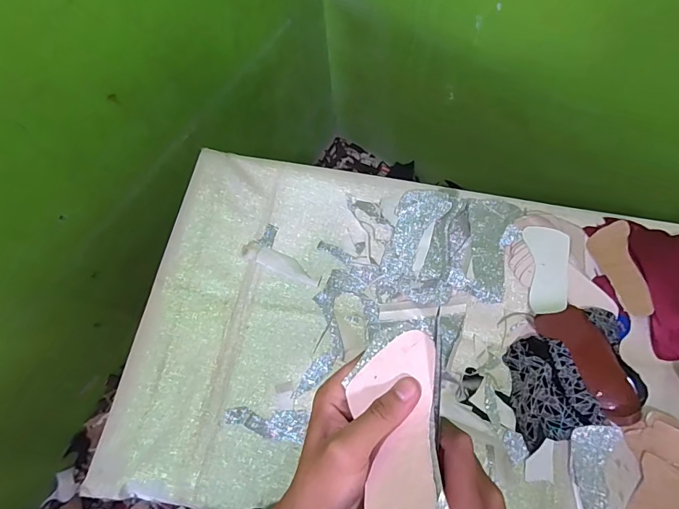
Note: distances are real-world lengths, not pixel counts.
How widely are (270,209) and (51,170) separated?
393 mm

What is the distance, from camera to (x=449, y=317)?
2.284 feet

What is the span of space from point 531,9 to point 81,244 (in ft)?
3.533

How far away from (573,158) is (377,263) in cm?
79.7

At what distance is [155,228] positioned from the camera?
1.105 meters

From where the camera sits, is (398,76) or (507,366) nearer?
(507,366)

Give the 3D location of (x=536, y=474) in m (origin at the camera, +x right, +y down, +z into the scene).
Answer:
(0.302, 0.338, 0.609)

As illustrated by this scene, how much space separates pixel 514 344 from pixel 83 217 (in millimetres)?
865

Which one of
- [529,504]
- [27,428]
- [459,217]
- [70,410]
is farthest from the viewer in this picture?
[70,410]

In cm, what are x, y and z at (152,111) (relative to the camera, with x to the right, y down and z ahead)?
(-37.8, -28.8, 89.2)

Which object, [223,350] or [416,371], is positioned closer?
[416,371]

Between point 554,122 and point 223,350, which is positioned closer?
point 223,350

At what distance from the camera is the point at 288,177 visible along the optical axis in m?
0.812

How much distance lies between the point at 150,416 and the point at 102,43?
61.4 centimetres

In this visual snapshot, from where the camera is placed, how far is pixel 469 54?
3.481 feet

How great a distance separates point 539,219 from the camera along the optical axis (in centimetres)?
73.8

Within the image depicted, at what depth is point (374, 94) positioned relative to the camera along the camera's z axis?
1.447 metres

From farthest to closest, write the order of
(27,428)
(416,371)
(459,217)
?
(27,428), (459,217), (416,371)

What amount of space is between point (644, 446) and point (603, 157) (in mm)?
781

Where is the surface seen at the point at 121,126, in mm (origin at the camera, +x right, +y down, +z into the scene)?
(-420, -246, 852)

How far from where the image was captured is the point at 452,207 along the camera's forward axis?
29.29 inches

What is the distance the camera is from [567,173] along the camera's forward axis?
4.063 feet

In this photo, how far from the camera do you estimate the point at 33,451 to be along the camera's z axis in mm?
1133
